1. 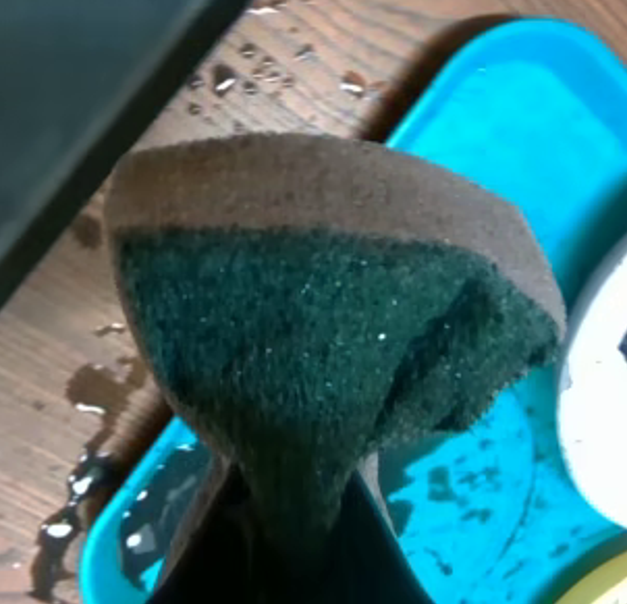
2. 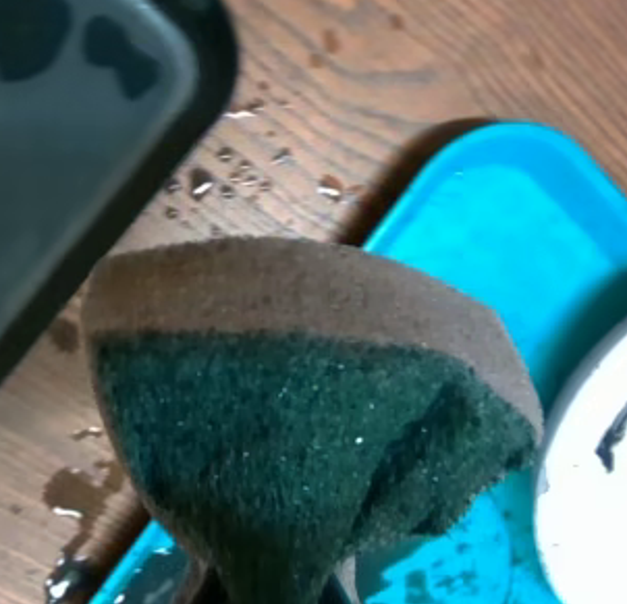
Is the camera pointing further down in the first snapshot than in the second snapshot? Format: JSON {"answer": "yes"}
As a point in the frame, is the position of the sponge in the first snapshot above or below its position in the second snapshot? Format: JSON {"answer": "above"}
